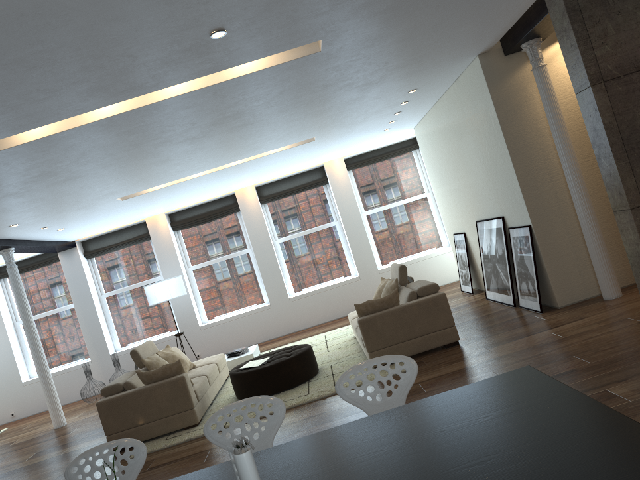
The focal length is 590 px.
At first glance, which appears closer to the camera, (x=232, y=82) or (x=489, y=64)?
(x=232, y=82)

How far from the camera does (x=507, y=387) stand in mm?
2295

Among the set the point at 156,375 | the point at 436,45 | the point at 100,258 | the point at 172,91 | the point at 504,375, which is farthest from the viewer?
the point at 100,258

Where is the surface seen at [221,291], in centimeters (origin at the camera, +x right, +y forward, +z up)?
(-200, 1187, -104)

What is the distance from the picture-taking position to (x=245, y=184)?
11.1m

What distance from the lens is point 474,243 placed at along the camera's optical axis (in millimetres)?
9123

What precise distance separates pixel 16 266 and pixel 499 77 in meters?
7.57

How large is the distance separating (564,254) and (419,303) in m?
1.78

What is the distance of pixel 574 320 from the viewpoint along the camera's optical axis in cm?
592

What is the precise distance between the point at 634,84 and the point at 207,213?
860 centimetres

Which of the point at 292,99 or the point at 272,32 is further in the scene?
the point at 292,99

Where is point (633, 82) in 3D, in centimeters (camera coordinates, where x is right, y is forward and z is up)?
(244, 461, 123)

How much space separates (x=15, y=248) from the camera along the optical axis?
9297 millimetres

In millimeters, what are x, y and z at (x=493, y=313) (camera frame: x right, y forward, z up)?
(2186, 7458, -934)

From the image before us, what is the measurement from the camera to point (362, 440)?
220 centimetres

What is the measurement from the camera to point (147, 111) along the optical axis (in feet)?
16.3

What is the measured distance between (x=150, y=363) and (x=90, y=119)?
3423 mm

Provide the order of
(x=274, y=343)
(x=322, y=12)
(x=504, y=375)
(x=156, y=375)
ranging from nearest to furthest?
1. (x=504, y=375)
2. (x=322, y=12)
3. (x=156, y=375)
4. (x=274, y=343)

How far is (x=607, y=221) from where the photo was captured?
21.8 feet

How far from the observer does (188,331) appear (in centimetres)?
1150

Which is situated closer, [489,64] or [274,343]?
[489,64]

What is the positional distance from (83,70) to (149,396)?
378 cm

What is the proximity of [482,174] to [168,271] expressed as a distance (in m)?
6.52
